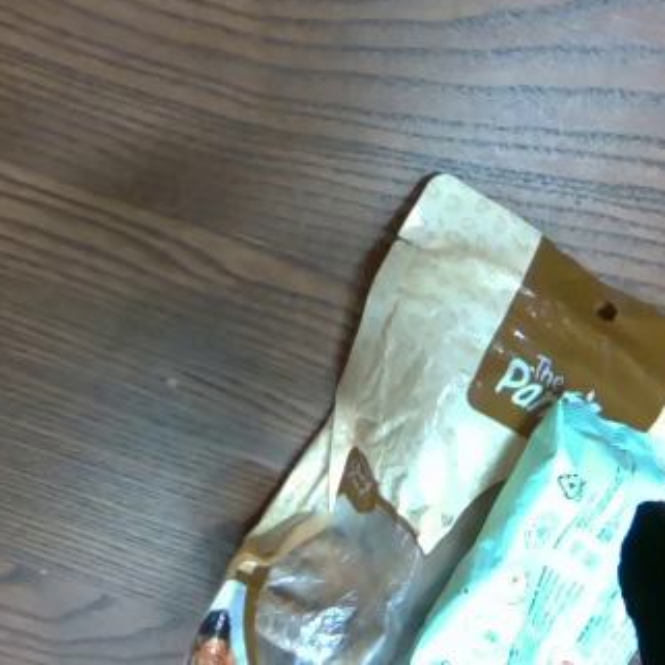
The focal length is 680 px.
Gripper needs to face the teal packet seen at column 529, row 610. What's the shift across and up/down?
Right: 76 mm, down: 113 mm.
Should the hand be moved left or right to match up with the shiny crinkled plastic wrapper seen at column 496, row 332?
Right.
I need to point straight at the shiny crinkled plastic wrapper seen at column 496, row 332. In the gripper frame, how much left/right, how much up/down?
Right: 66 mm, down: 36 mm.
